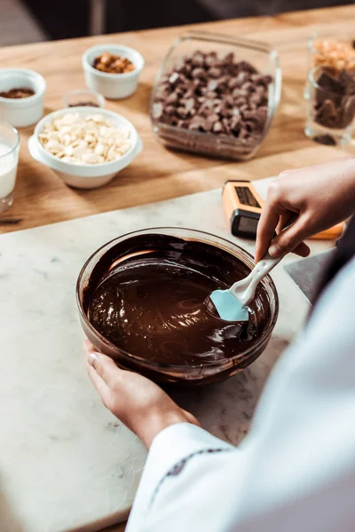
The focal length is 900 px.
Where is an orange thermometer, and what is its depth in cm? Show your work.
Position in the image: (250, 211)
Endpoints: (222, 199), (335, 238)
Size in the image = √((335 − 222)² + (238 − 199)²) = 120 px
Physical size ≈ 15.1 cm
Depth = focal length × physical size / size in the image = 900 × 15.1 / 120 = 113.2 cm
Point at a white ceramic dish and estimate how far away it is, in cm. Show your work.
Position in the image: (82, 169)
Endpoints: (30, 153), (140, 151)
Size in the image = √((140 − 30)² + (153 − 151)²) = 110 px
Physical size ≈ 13.9 cm
Depth = focal length × physical size / size in the image = 900 × 13.9 / 110 = 113.7 cm
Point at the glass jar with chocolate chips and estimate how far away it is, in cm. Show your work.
Position in the image: (216, 95)
Endpoints: (155, 132), (277, 57)
Size in the image = √((277 − 155)² + (132 − 57)²) = 143 px
Physical size ≈ 20.7 cm
Depth = focal length × physical size / size in the image = 900 × 20.7 / 143 = 130.3 cm
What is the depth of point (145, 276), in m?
0.99
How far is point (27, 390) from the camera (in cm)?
93.1
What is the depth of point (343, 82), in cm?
127.6
